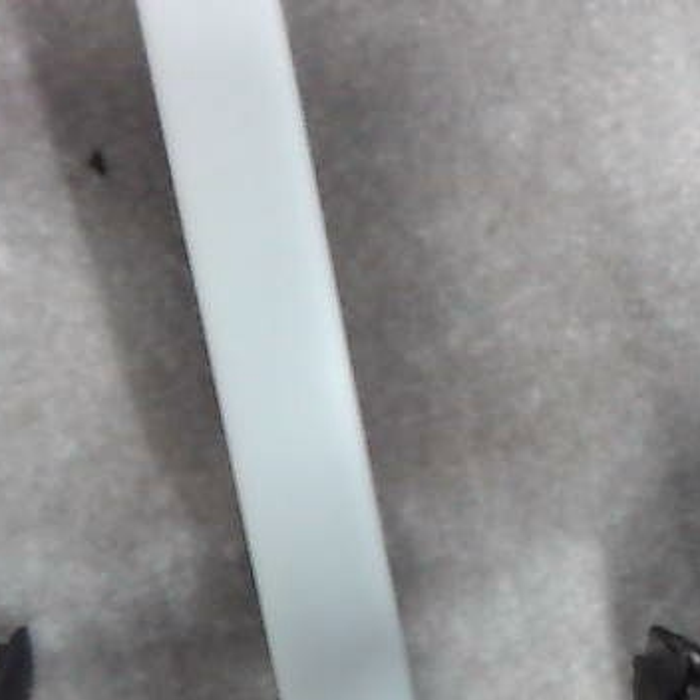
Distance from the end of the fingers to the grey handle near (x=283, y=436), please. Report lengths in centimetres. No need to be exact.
3 cm.
